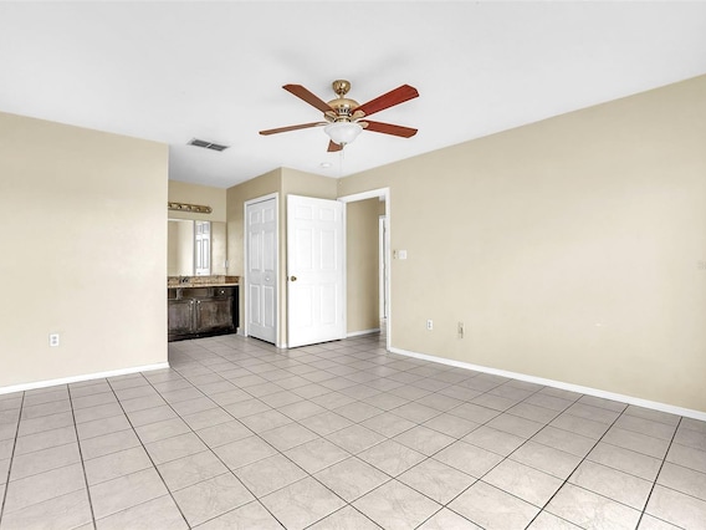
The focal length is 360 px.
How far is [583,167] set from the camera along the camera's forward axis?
10.6ft

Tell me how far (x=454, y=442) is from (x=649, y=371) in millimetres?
1796

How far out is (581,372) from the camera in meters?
3.26

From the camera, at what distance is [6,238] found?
10.4 ft

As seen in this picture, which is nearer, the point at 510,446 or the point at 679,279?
the point at 510,446

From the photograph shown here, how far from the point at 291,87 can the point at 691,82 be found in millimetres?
2926

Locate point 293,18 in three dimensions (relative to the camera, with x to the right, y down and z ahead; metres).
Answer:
(-0.33, -1.37, 2.01)

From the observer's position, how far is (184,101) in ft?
9.80

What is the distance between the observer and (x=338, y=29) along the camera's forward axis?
2104 millimetres

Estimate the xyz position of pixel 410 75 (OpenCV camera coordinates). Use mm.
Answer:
(412, -1360, 2622)

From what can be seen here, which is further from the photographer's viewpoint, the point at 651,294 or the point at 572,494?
the point at 651,294

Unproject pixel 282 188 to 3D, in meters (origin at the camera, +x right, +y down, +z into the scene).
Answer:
(-0.98, -1.06, 5.01)

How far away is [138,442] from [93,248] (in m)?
2.20

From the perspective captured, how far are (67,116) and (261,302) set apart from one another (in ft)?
10.5

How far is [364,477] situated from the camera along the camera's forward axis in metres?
1.96

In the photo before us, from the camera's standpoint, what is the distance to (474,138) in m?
3.96

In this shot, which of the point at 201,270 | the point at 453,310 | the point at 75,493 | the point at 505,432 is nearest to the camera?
the point at 75,493

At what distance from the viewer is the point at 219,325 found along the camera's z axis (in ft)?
19.4

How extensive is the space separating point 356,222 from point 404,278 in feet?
5.21

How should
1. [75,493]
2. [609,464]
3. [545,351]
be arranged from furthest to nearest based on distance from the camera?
[545,351], [609,464], [75,493]

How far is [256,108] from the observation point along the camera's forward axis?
3135mm

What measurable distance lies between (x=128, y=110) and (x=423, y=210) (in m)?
3.21
